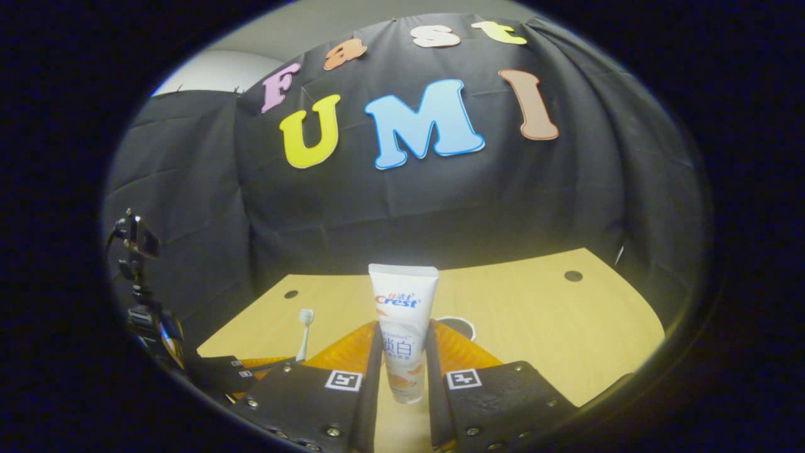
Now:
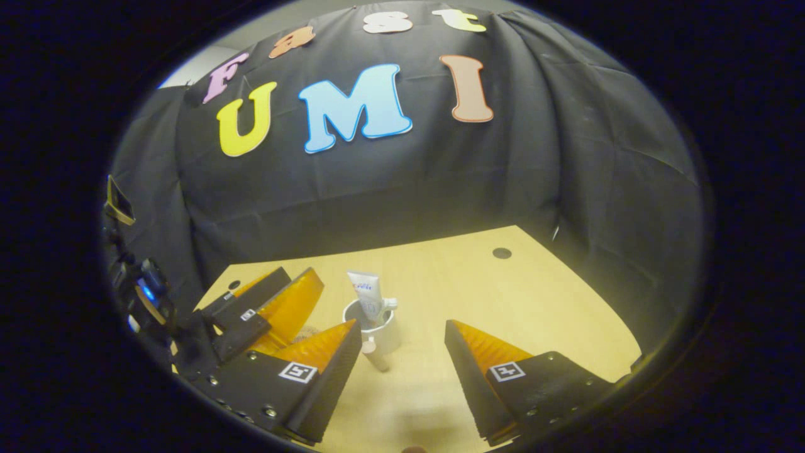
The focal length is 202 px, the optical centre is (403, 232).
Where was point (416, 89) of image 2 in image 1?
[482, 105]
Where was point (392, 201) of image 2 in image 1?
[466, 220]
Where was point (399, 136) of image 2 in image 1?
[472, 154]
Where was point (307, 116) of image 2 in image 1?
[376, 131]
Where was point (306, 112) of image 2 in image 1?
[375, 127]
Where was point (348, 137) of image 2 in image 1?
[421, 154]
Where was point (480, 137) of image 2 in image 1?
[549, 155]
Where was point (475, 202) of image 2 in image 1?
[547, 224]
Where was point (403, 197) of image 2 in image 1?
[477, 217]
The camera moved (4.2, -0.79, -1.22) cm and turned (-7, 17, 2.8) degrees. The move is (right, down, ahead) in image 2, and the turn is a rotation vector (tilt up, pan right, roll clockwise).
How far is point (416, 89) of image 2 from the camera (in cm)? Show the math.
Same point in image 1: (482, 105)
Lens distortion: too large to triangulate
Depth ≈ 47.6 cm
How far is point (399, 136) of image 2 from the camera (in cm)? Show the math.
Same point in image 1: (472, 154)
Lens distortion: too large to triangulate
Depth ≈ 54.1 cm
